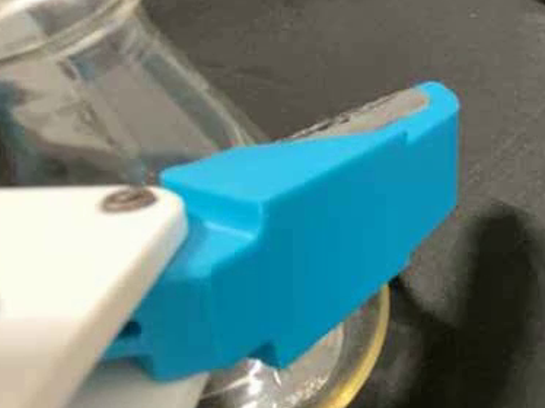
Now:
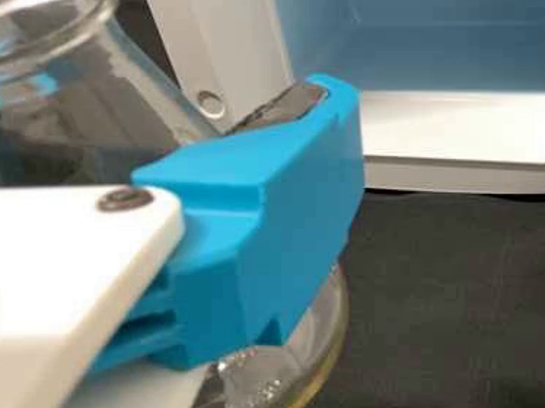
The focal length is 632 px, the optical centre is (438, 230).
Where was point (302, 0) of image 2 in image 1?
out of view
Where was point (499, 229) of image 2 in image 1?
out of view
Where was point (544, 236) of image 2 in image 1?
out of view
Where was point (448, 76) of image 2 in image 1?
out of view
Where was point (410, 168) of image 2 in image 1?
out of view
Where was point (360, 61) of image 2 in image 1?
out of view
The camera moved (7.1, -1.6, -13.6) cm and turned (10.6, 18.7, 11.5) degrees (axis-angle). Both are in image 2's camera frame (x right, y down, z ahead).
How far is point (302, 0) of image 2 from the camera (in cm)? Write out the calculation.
Same point in image 1: out of view, so can't triangulate
Estimated depth ≈ 48.5 cm
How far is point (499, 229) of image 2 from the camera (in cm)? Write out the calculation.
Same point in image 1: out of view, so can't triangulate
Estimated depth ≈ 37.6 cm
